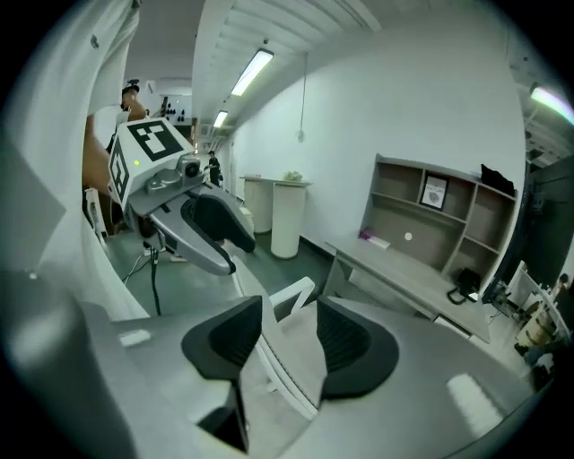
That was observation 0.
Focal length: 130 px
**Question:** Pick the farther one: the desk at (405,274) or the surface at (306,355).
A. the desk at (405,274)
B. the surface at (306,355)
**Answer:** A

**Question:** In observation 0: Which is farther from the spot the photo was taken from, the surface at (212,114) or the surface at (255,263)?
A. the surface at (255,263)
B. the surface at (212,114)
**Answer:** B

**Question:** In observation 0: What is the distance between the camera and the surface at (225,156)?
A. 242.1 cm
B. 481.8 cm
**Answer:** B

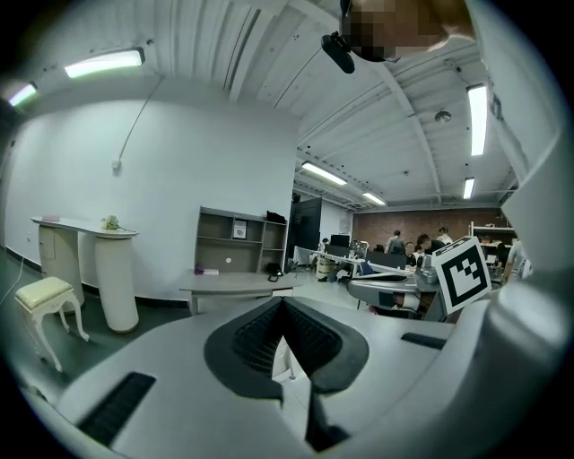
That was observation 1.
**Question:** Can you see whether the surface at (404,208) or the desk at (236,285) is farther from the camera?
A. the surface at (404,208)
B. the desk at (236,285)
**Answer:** A

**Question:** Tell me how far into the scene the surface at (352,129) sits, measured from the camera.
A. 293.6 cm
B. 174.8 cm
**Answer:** B

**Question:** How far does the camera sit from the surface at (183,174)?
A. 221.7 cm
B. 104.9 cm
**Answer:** B

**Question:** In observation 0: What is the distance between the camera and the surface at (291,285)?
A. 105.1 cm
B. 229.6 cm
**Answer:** A

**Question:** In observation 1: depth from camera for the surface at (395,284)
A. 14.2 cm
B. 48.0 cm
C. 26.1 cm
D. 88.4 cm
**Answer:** A

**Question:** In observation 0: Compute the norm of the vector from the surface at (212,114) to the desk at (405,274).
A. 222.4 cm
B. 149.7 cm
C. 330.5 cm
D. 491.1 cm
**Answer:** D

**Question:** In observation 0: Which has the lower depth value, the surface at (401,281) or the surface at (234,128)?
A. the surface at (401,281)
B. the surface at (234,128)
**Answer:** A

